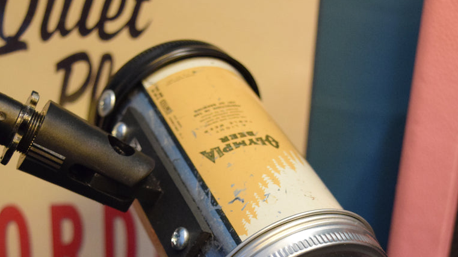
Operator: Which one is closer to the lens, the spot at (395, 42) or the black rubber ring on can, in this image?
Robot: the black rubber ring on can
Operator: Please tell me the depth of the beer can microphone as seen from the camera.
Robot: 37.6 cm
Operator: How far away from the viewer does the black mic clip sit?
Robot: 37.1 cm
Operator: Could you estimate how far the spot at (333, 157) is from the camera?
Robot: 55.1 cm
Operator: As seen in the photo, which lies farther from the camera: the spot at (251, 128) or the spot at (398, 246)?
Robot: the spot at (398, 246)
